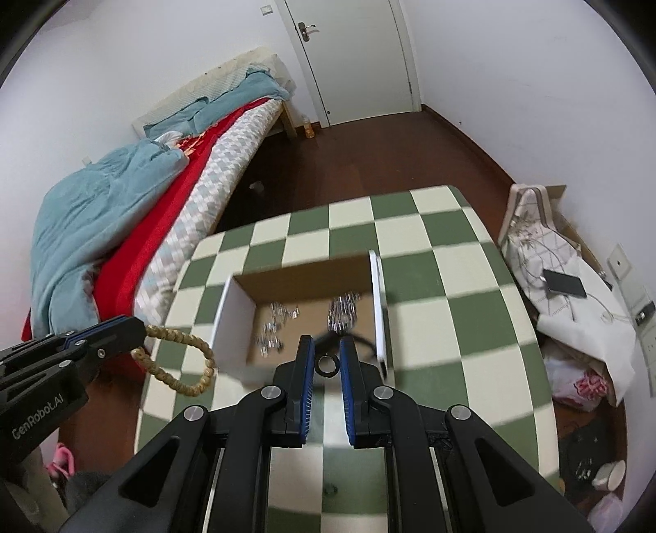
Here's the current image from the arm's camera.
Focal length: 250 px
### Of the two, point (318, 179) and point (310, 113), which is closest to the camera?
Point (318, 179)

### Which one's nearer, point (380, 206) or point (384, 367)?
Point (384, 367)

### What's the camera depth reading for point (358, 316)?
11.3 inches

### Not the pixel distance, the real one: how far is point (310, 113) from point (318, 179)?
37.0 inches

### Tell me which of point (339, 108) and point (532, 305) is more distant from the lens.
Point (339, 108)

